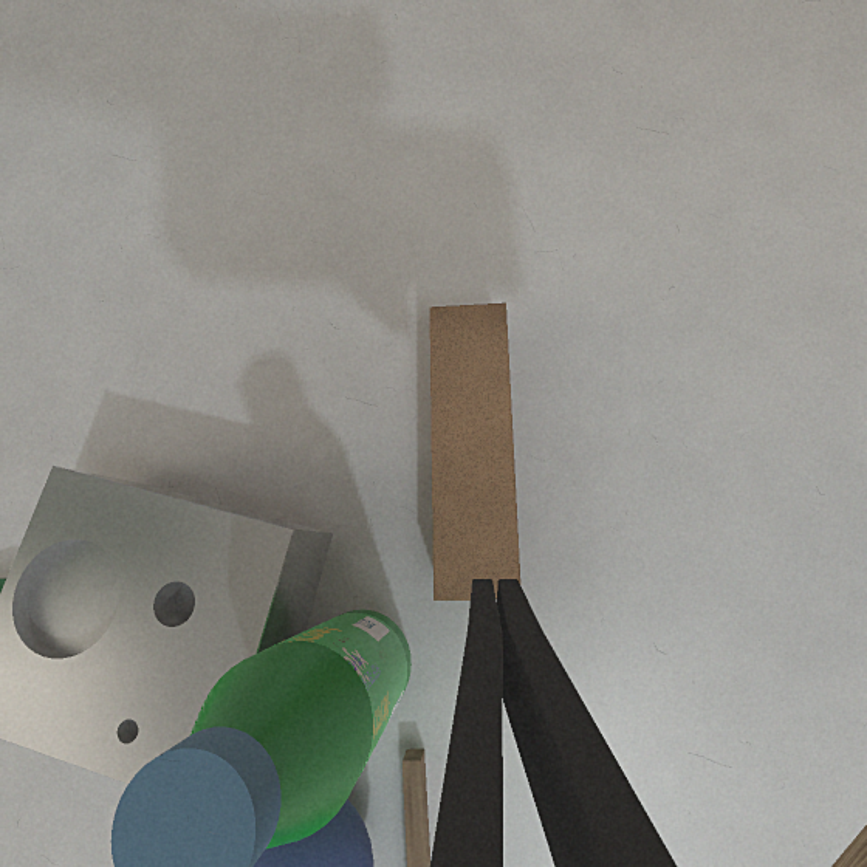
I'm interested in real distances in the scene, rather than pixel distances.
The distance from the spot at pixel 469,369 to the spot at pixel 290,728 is 6.4 inches.
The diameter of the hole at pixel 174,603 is 0.7 inches.
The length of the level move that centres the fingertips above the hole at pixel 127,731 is 6.0 inches.
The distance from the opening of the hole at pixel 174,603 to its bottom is 0.6 inches.
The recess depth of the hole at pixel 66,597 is 0.3 inches.
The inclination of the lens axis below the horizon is 76 deg.
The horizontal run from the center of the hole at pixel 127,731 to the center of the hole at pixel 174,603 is 2.0 inches.
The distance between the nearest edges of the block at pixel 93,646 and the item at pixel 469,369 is 2.2 inches.
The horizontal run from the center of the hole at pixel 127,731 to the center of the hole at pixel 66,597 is 2.4 inches.
